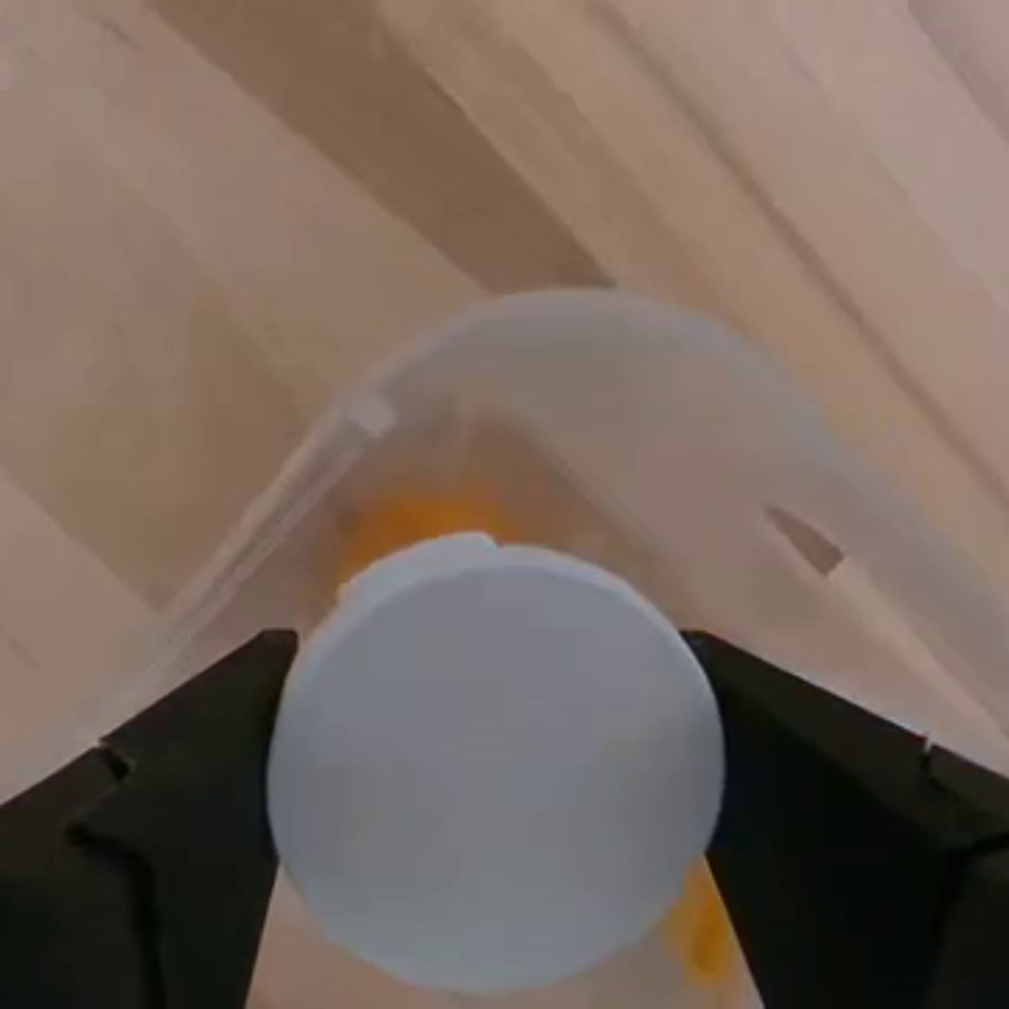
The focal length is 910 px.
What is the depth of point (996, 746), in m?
0.17
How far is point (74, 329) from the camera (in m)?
0.15
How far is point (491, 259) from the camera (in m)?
0.15
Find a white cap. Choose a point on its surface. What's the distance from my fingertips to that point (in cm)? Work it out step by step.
Where the fingertips would meet: at (498, 666), depth ≈ 10.9 cm
White cap: at (500, 772), depth ≈ 9.0 cm
Forward = object depth - fingertip depth = 9.0 - 10.9 = -1.9 cm
Right of the fingertips ≈ -0.2 cm
Down from the fingertips ≈ 0.7 cm
Total distance = √(forward² + right² + down²) = √((-1.9)² + (-0.2)² + 0.7²) = 2.0 cm
